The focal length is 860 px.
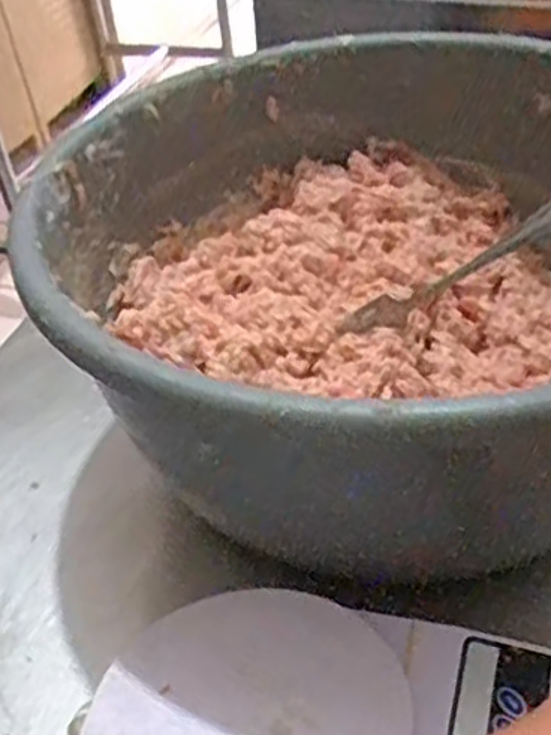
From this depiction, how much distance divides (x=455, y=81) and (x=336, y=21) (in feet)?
1.235

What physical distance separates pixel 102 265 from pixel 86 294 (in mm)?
35

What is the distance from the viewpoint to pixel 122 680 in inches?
14.45

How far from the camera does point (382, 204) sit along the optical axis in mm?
577

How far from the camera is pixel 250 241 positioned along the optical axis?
1.747 feet

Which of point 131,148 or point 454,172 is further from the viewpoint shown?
point 454,172

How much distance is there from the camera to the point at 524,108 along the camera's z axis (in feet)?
1.892

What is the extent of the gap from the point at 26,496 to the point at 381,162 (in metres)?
0.313

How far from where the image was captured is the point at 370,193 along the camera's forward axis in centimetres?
58.3

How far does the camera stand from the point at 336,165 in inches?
23.60

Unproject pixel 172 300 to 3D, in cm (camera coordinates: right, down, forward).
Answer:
(-5.3, -3.3, 46.8)

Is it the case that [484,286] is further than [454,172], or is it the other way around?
[454,172]

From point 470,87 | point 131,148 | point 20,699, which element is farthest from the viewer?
point 470,87

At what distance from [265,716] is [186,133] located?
14.07 inches

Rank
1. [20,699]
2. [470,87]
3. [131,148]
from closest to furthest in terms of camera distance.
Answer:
[20,699]
[131,148]
[470,87]

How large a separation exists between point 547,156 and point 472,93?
0.210ft

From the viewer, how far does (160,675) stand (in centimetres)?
36.9

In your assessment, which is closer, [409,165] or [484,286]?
[484,286]

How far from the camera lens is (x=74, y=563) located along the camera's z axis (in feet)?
1.541

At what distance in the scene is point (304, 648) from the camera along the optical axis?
37.2 centimetres

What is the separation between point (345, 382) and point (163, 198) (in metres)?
0.190

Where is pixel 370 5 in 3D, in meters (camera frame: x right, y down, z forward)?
(0.094, -0.340, 0.896)

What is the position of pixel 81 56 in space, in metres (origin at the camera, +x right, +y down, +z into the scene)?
(-0.552, -0.878, 2.738)
